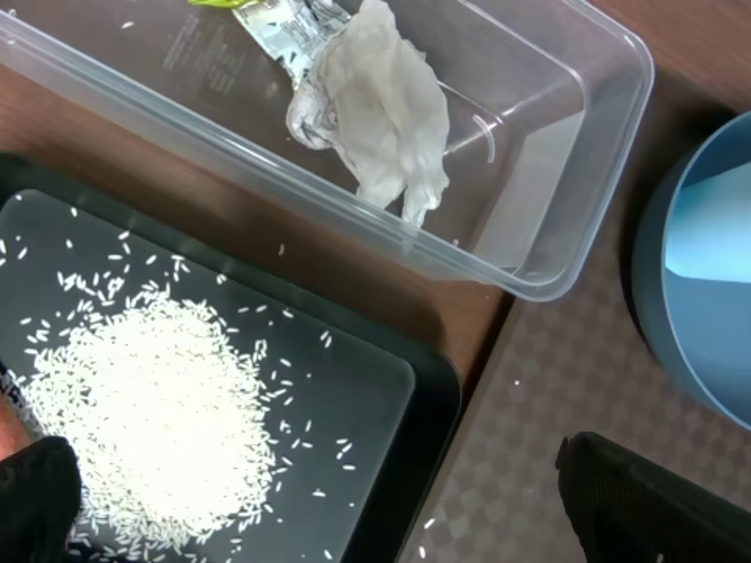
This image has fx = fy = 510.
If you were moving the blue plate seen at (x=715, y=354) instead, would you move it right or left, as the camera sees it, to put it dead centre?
left
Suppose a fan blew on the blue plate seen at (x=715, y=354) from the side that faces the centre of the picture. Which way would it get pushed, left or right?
right
